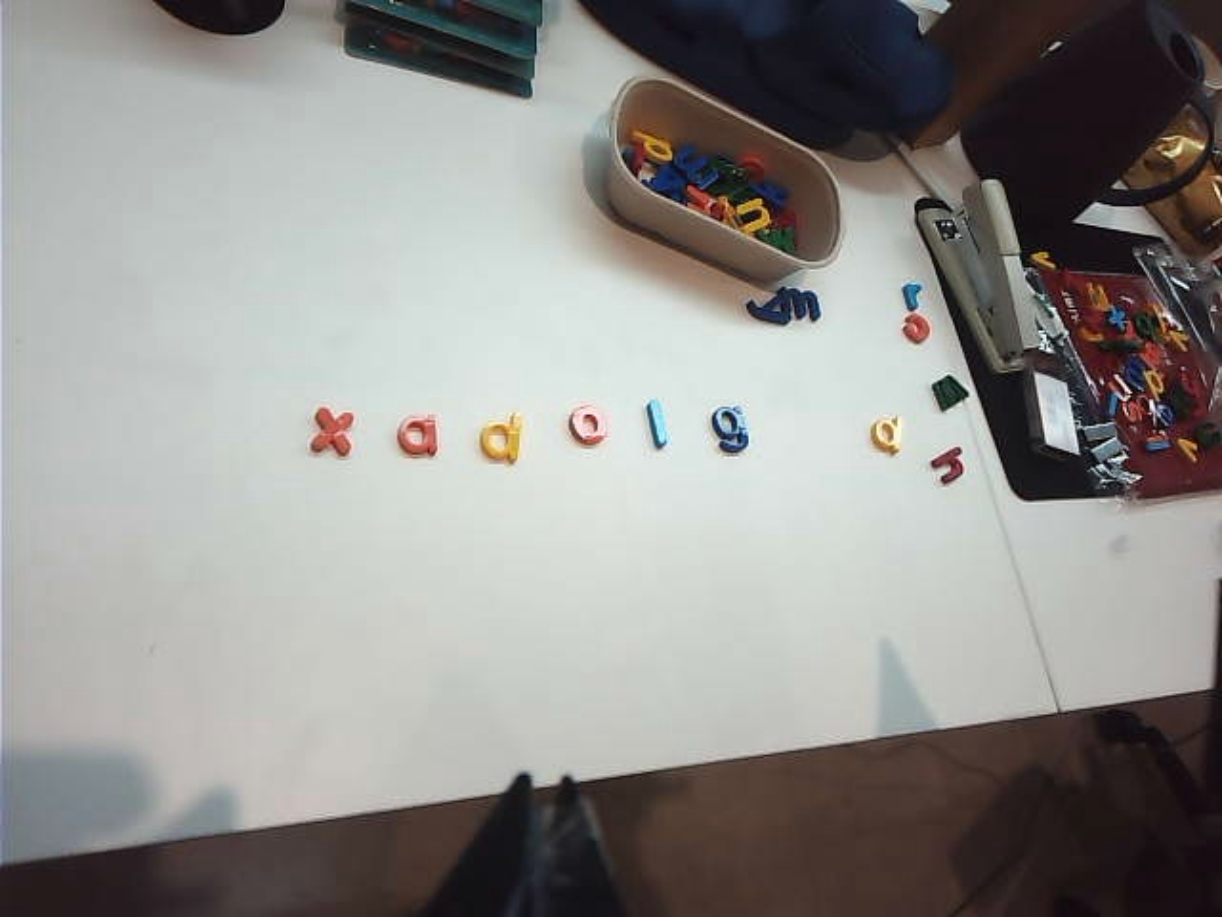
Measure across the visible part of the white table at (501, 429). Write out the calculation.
True size ≈ 64.5 cm
Edge pixels: (12, 429), (988, 429)
Apparent size = 988 − 12 = 976 px
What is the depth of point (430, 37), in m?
0.591
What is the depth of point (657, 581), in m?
0.520
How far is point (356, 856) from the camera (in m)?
1.009
